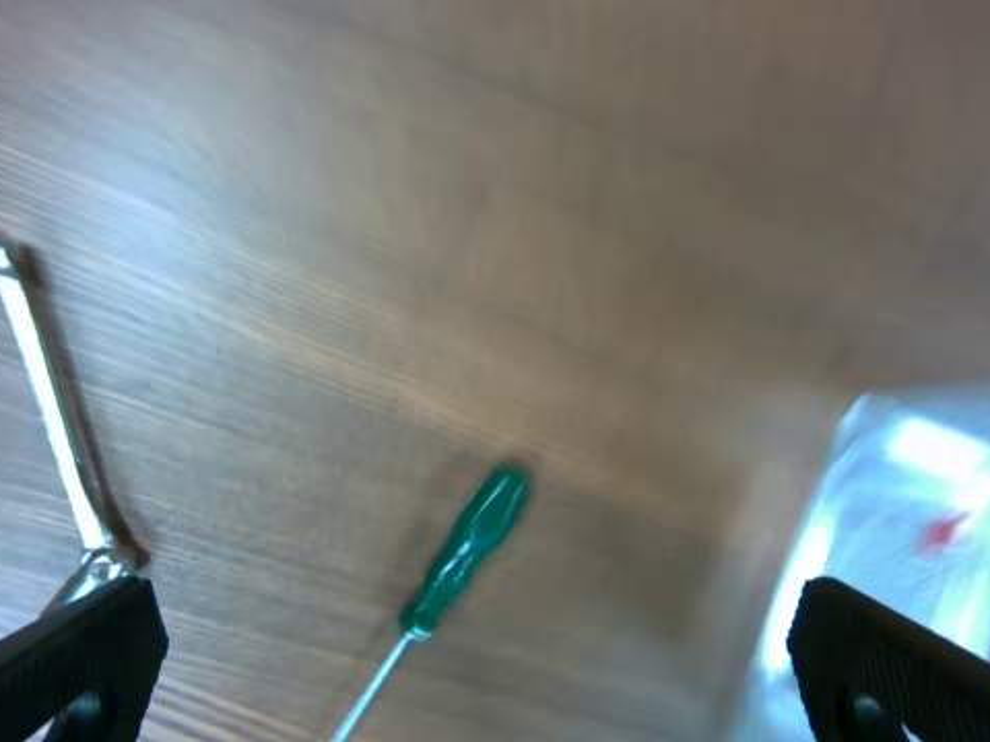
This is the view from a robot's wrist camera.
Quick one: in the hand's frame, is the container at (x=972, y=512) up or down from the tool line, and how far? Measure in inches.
4.5 inches down
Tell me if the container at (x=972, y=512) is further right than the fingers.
Yes
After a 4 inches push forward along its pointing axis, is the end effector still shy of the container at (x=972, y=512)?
Yes
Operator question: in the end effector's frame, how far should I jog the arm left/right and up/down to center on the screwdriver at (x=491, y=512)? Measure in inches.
0.1 inches right, then 3.4 inches down
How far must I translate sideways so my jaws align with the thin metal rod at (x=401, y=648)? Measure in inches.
1.2 inches left
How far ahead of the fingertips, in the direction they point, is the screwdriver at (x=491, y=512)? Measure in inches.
5.3 inches
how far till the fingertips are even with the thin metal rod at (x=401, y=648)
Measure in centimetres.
11.3 centimetres
